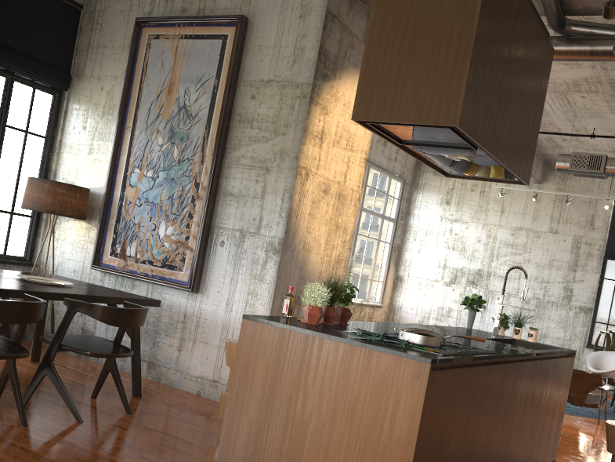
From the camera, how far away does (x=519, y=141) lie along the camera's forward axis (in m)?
4.77

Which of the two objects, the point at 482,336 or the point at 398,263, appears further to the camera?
the point at 398,263

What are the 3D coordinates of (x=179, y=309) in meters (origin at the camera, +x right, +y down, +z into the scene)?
(-1.45, 0.89, 7.92)

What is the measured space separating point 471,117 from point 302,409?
6.26ft

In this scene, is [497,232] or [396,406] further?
[497,232]

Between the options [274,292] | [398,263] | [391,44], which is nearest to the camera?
[391,44]

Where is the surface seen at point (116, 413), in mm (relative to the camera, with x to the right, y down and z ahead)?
(-1722, 1645, 6232)

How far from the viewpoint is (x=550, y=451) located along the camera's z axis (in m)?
6.86

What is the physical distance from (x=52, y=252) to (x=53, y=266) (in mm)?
165

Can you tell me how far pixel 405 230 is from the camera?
18.8 metres

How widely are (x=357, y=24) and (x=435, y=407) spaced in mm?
5412

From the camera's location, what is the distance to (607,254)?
16.0 metres

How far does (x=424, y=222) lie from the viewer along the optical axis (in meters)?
18.5

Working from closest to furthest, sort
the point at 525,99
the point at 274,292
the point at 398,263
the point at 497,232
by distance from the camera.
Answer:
the point at 525,99
the point at 274,292
the point at 497,232
the point at 398,263

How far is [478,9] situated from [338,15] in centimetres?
406

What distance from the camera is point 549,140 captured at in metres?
15.0

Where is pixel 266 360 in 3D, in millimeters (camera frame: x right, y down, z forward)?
(-243, 770, 4105)

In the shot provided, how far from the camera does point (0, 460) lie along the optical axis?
4.54 m

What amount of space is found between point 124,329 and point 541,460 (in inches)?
165

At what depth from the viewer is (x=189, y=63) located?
8250 mm

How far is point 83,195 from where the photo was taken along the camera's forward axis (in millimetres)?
8499

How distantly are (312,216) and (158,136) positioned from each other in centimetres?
213

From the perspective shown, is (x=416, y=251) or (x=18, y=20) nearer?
(x=18, y=20)
